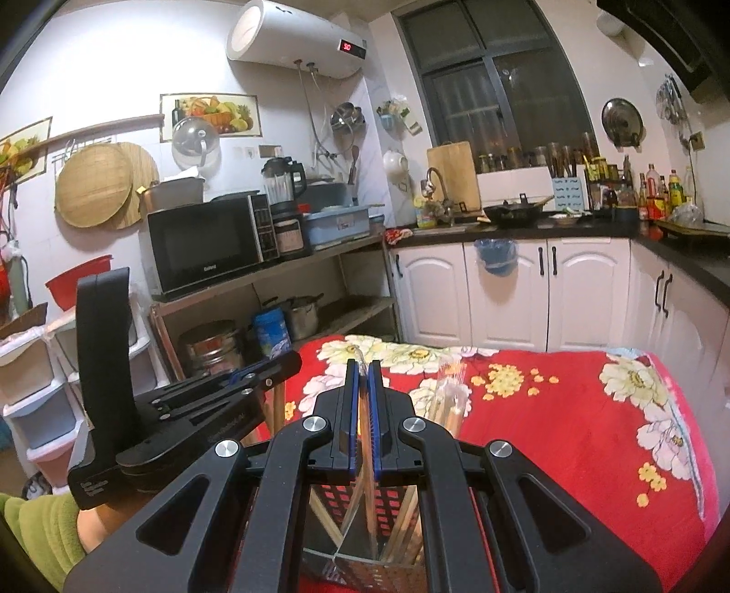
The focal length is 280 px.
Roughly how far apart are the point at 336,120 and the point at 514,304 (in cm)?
154.8

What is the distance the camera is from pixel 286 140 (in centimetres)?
140.0

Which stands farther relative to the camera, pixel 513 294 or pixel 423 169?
pixel 423 169

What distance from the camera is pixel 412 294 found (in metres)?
1.53

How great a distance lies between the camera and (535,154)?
4.314 feet

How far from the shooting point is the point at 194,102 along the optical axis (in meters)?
0.95

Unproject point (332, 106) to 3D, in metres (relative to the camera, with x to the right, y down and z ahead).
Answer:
(-0.205, -1.323, 1.578)

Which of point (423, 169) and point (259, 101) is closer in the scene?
point (259, 101)

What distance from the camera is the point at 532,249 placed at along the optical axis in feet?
3.43

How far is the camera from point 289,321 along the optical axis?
3.802ft

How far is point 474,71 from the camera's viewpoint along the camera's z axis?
1.38 metres

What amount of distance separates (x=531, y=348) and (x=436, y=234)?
0.75m

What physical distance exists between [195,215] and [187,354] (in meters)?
0.46

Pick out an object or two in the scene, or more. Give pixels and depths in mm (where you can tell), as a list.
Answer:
- table (570, 434): 253 mm
- green sleeve (41, 534)

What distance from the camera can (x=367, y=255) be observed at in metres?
1.60

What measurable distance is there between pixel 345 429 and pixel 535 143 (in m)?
1.95

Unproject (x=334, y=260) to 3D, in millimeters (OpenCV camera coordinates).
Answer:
(-175, -245, 1724)

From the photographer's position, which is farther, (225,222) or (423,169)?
(423,169)
